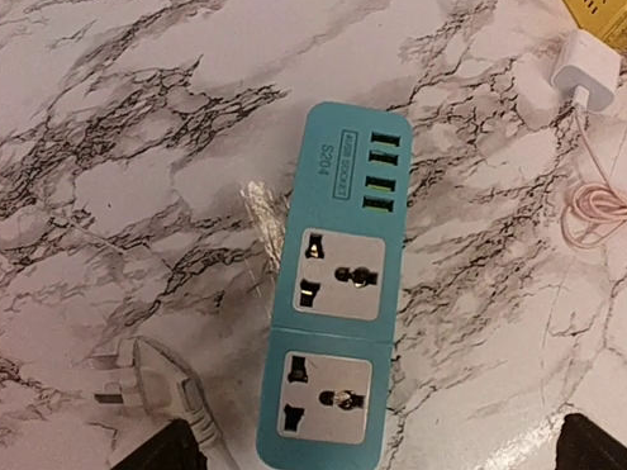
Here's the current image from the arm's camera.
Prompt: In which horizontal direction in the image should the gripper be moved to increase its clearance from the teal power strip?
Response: Right.

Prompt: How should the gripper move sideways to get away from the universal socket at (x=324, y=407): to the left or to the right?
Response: Right.

